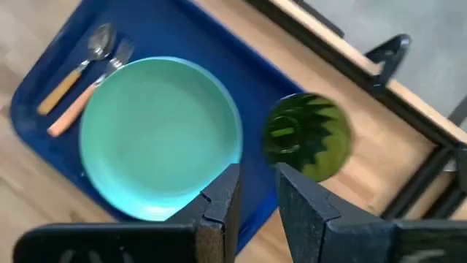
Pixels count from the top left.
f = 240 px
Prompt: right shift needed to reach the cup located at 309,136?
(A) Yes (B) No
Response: (A) Yes

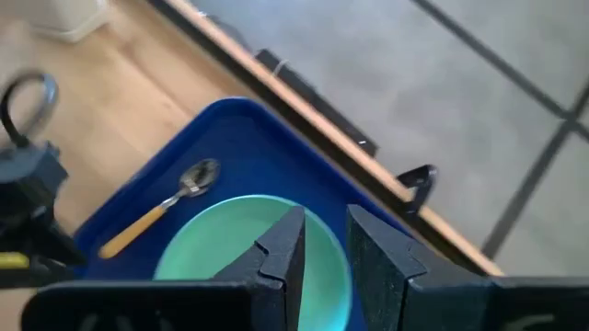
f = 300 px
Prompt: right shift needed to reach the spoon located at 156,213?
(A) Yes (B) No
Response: (B) No

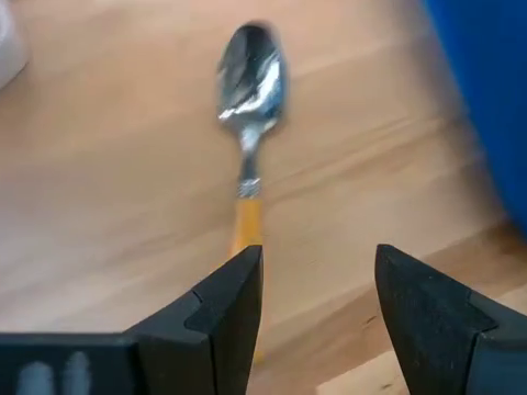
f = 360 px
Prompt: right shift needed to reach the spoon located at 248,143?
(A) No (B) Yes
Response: (A) No

